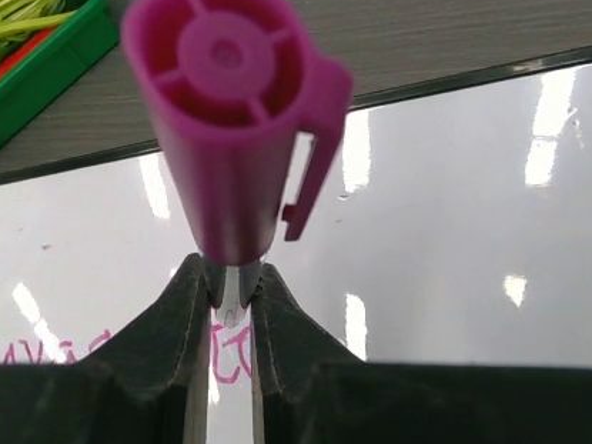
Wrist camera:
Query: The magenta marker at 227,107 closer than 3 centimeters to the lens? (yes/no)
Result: No.
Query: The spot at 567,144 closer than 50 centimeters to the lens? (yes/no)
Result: Yes.
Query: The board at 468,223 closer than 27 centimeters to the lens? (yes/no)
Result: Yes.
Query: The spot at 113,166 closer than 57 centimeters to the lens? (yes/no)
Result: Yes.
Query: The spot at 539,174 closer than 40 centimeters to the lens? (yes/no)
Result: Yes.
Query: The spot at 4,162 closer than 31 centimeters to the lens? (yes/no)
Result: No.
